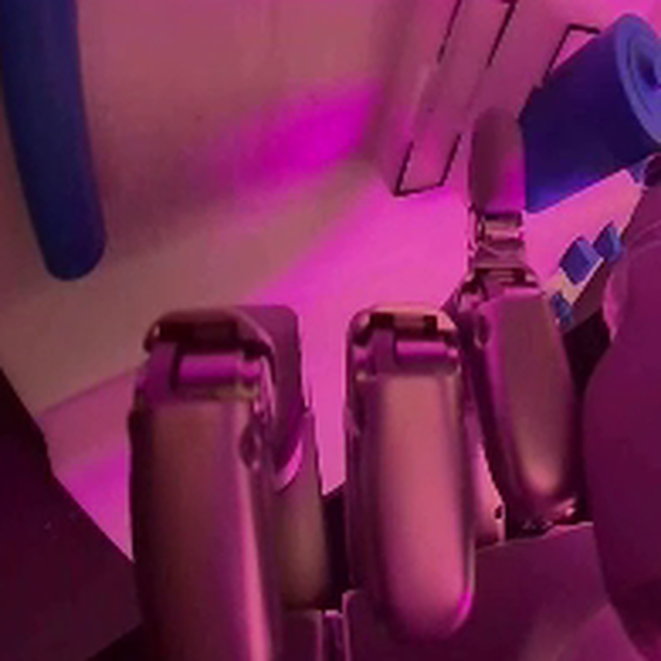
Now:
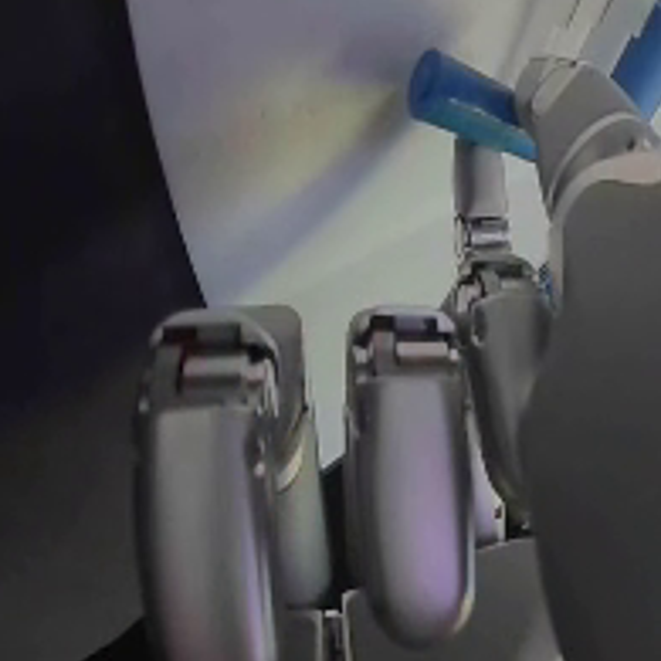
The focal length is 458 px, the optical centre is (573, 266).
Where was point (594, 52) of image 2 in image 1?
[497, 104]
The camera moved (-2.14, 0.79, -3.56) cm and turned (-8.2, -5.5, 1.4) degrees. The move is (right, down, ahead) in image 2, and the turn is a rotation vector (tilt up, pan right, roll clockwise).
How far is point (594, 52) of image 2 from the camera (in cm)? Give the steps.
In image 1: (497, 104)
Lens distortion: too large to triangulate
Depth by eye ≈ 15.6 cm
